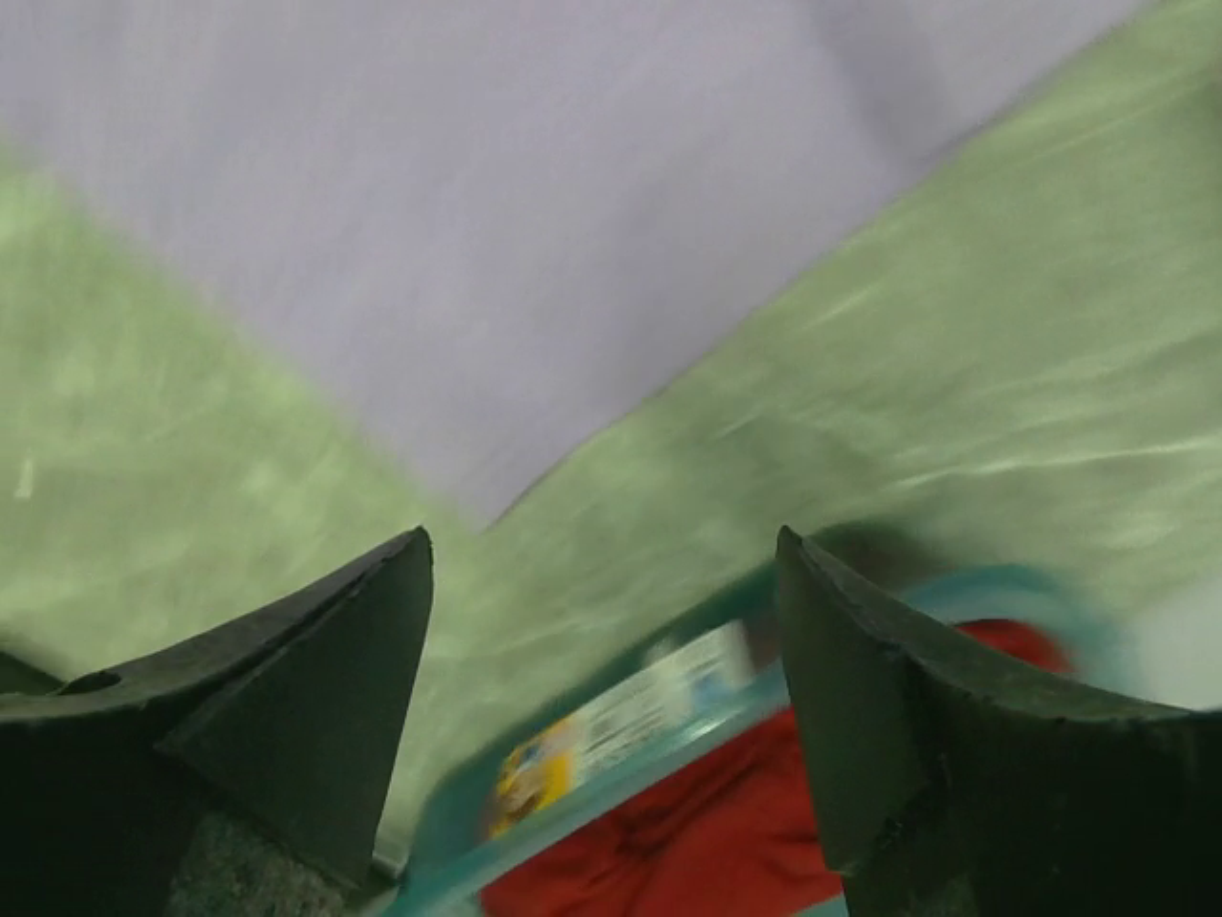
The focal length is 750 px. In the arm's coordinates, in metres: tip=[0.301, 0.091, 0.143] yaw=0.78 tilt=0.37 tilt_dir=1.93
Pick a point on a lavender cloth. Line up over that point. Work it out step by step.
Lavender cloth: pixel (489, 214)
Going straight down, the gripper lands at: (555, 308)
Error right in the image ≈ -0.020 m
Error up in the image ≈ 0.034 m
Image right, in the arm's axes = (cos(yaw), sin(yaw)) = (cos(0.78), sin(0.78)) = (0.711, 0.703)
Image up, in the arm's axes = (-sin(yaw), cos(yaw)) = (-0.703, 0.711)
Move = error right × image right + error up × image up = -0.020 × (0.711, 0.703) + 0.034 × (-0.703, 0.711) = (-0.038, 0.010) m
New position = tip + move = (0.301, 0.091) + (-0.038, 0.010) = (0.263, 0.101) m
Length of the move = √((-0.038)² + 0.010²) = 0.039 m
Already lined up (within 0.02 m)? 0.039 ≥ 0.02, so no
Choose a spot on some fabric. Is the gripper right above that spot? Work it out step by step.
Fabric: pixel (718, 841)
Going straight down, the gripper lands at: (555, 308)
Error right in the image ≈ 0.058 m
Error up in the image ≈ -0.243 m
Image right, in the arm's axes = (cos(yaw), sin(yaw)) = (cos(0.78), sin(0.78)) = (0.711, 0.703)
Image up, in the arm's axes = (-sin(yaw), cos(yaw)) = (-0.703, 0.711)
Move = error right × image right + error up × image up = 0.058 × (0.711, 0.703) + (-0.243) × (-0.703, 0.711) = (0.212, -0.132) m
New position = tip + move = (0.301, 0.091) + (0.212, -0.132) = (0.513, -0.041) m
Length of the move = √(0.212² + (-0.132)²) = 0.250 m
Lined up (within 0.02 m)? 0.250 ≥ 0.02, so no
